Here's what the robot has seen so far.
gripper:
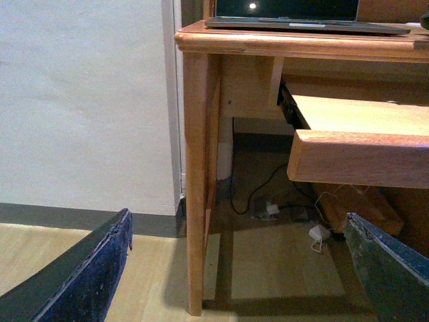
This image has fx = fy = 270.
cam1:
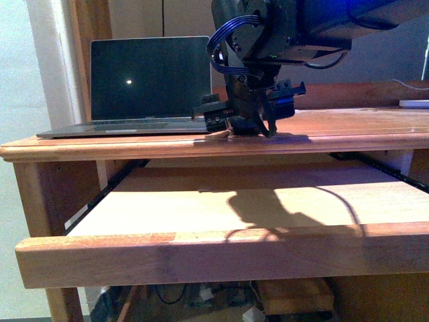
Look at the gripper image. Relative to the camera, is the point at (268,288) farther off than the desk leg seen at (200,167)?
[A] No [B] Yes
B
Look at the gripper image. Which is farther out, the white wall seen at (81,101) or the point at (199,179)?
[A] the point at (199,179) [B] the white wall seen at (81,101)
B
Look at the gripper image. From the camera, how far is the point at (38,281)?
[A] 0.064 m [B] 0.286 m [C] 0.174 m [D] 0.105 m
A
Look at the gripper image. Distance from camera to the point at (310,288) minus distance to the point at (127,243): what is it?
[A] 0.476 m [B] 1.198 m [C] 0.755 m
C
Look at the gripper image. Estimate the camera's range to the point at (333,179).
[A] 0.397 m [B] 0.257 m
B
